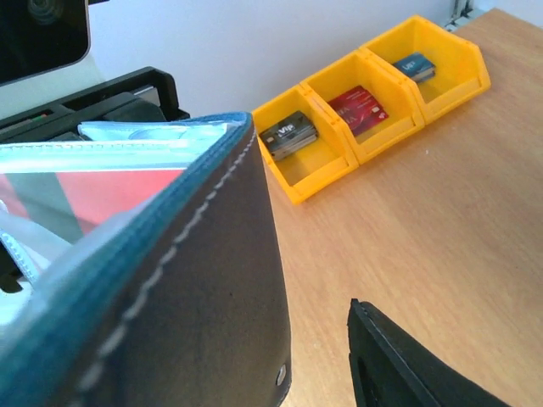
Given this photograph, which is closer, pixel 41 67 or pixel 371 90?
pixel 41 67

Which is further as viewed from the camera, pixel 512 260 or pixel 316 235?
pixel 316 235

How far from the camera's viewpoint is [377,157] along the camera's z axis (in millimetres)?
545

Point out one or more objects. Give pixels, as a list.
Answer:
- navy cover (196, 297)

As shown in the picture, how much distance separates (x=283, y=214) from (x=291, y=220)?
1.8 cm

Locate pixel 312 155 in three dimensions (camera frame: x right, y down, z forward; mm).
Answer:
(76, -80, 586)

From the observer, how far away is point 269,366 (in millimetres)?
98

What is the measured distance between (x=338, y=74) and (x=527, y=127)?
0.30 m

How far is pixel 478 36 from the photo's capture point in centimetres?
61.1

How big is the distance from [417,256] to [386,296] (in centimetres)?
6.9

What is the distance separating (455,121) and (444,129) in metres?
0.02

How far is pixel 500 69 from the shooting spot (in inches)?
22.00

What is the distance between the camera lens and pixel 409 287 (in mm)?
430

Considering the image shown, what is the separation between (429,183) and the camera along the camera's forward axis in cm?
49.4

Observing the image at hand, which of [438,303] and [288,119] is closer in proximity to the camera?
[438,303]

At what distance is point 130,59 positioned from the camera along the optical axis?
51.0 centimetres

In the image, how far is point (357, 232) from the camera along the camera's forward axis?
19.29 inches

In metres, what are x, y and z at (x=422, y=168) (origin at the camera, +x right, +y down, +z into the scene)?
(0.235, -0.050, 0.511)
